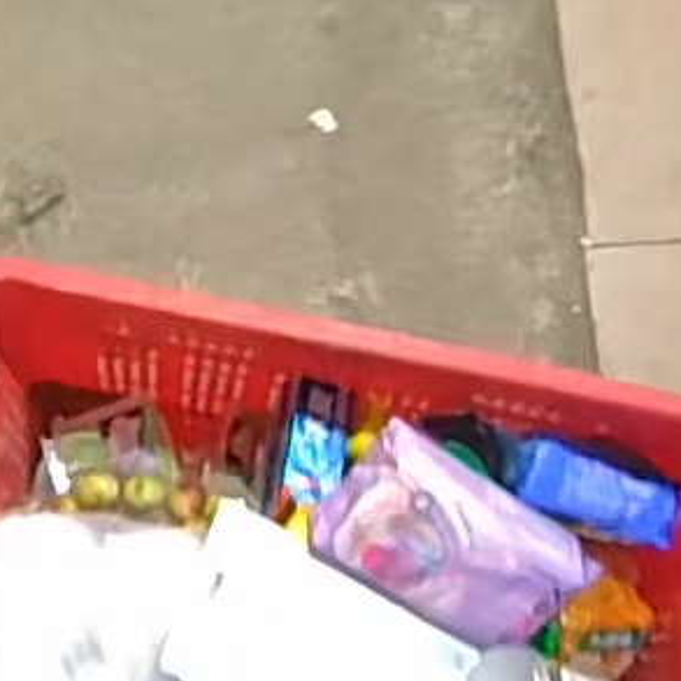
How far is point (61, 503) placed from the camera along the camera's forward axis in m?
1.048

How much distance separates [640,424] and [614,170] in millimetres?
818

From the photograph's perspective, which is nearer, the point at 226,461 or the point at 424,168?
the point at 226,461

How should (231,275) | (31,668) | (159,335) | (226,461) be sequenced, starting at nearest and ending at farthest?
(31,668) → (159,335) → (226,461) → (231,275)

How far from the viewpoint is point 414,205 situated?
1.695m

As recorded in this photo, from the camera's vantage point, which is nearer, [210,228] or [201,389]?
[201,389]

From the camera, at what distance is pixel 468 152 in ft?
5.633

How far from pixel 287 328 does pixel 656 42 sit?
1036 millimetres

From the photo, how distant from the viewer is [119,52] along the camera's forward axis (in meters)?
1.684

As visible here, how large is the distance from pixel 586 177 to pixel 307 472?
881mm

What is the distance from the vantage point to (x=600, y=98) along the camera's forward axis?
5.866ft

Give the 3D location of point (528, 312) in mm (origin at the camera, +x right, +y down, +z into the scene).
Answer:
(235, -35, 1685)

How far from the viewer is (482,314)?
168.7 centimetres

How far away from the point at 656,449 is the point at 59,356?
0.494 meters

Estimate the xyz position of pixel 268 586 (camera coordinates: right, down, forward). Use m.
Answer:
(-0.051, 0.173, 0.932)

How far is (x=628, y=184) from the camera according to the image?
5.881ft

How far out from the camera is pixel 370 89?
5.639ft

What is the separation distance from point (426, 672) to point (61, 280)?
385 millimetres

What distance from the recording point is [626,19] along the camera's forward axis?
5.841ft

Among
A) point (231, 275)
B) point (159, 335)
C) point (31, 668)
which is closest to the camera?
point (31, 668)

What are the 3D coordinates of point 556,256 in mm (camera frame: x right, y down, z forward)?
(272, -106, 1697)

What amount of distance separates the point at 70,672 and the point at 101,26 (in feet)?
3.353
